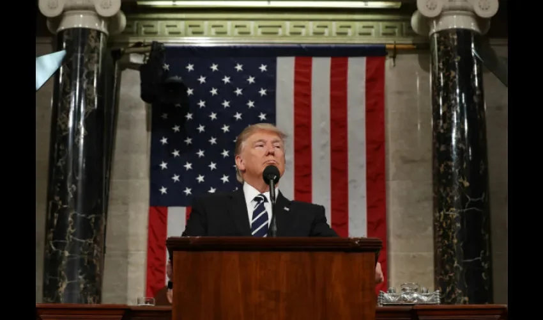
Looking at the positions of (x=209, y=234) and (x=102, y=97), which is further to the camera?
(x=102, y=97)

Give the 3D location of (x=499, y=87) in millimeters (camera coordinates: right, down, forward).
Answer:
(2593, -825, 18734)

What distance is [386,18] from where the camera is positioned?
18984 millimetres

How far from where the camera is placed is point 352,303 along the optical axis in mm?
6570

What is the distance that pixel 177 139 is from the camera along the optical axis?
18.2 metres

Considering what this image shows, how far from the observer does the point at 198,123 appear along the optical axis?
18266mm

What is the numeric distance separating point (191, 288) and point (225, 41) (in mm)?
12287

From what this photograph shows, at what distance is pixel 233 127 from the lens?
1822 cm

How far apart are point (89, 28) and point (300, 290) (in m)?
10.9

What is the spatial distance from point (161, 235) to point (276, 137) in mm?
8431

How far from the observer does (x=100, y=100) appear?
1691 centimetres

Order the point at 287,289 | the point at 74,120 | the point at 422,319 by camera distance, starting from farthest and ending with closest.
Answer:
the point at 74,120
the point at 422,319
the point at 287,289

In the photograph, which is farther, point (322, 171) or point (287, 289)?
point (322, 171)

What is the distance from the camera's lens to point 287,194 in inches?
704

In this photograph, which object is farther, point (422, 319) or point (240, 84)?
point (240, 84)

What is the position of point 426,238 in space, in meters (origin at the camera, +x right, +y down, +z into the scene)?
(1.71, 0.86, 18.16)

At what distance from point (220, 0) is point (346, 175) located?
8.12 ft

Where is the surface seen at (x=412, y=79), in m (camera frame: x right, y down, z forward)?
(1.61, -0.92, 18.84)

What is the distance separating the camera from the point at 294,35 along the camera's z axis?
1887 centimetres

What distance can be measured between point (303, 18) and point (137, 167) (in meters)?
2.58

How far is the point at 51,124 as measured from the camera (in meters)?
17.0

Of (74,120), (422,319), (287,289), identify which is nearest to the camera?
(287,289)

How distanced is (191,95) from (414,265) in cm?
311
